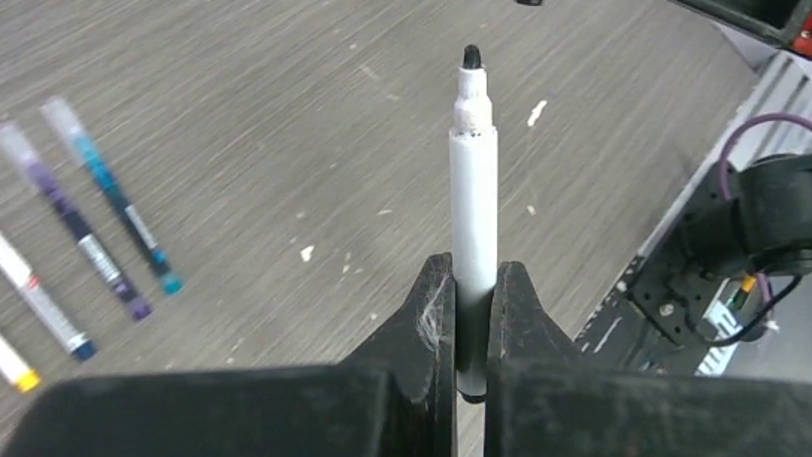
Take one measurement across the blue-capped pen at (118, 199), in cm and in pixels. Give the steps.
Physical size ≈ 14.2 cm
Endpoints: (49, 100), (180, 287)
Apparent size = √((180 - 49)² + (287 - 100)²) = 228 px
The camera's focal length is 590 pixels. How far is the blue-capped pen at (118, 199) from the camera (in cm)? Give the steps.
Distance = focal length × physical size / apparent size = 590 × 14.2 / 228 = 36.7 cm
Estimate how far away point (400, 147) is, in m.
0.453
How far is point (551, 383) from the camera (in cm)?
3.6
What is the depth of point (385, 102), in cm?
45.9
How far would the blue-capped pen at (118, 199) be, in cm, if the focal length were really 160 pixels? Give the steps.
Distance = focal length × physical size / apparent size = 160 × 14.2 / 228 = 10.0 cm
